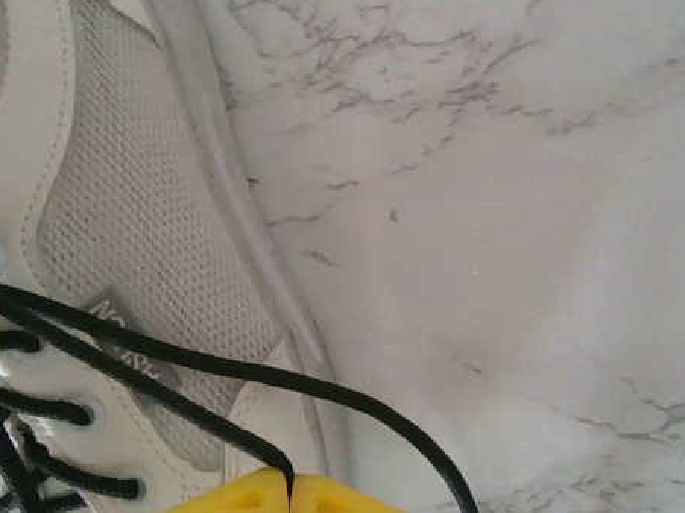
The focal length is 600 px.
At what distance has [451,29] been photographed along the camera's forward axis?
0.165 m

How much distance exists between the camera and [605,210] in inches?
5.97

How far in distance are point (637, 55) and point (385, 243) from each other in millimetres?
76

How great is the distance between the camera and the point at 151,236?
0.425 ft

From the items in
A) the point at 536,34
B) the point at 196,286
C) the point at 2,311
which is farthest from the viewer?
the point at 536,34

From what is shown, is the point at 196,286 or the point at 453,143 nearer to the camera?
the point at 196,286

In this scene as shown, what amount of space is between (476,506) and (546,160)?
3.51 inches

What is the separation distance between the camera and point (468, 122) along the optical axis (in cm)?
16.2

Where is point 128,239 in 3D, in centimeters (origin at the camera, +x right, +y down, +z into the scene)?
(-4.6, -0.4, 12.6)

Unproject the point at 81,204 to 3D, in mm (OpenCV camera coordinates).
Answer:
(-54, -11, 120)

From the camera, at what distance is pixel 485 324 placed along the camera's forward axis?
158 millimetres

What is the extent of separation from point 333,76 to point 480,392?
0.096 m

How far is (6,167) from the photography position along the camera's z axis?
11.1 centimetres

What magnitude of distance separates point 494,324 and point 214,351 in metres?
0.072

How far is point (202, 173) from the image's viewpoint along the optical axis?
149mm

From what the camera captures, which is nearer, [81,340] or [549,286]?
[81,340]

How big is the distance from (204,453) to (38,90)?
0.276 feet

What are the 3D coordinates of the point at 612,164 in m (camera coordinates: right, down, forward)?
(0.065, -0.022, 0.152)

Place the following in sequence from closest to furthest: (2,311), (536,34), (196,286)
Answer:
(2,311) → (196,286) → (536,34)

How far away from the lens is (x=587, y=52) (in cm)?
15.5

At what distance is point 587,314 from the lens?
15.2 cm

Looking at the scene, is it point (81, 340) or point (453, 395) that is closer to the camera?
point (81, 340)

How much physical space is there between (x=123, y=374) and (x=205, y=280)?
3.5 centimetres
